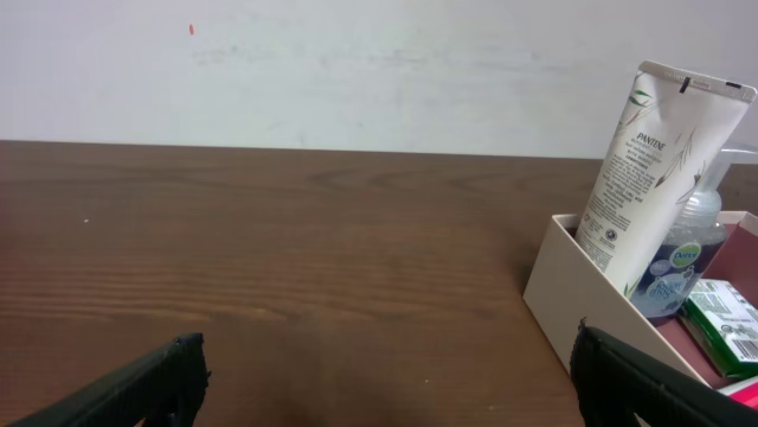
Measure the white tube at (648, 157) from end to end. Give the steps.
True size ≈ 12.4 cm
Opposite edges: (587, 254), (701, 75)
Size in pixels = √((701 − 587)² + (254 − 75)²) = 212 px
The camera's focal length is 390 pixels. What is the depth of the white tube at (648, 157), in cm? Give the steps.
Depth = focal length × true size / size in pixels = 390 × 12.4 / 212 = 22.8 cm
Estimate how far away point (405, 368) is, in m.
0.285
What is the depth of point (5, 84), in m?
0.522
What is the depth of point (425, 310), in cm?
33.7
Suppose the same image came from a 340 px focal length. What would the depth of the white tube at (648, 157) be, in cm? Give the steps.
Depth = focal length × true size / size in pixels = 340 × 12.4 / 212 = 19.9 cm
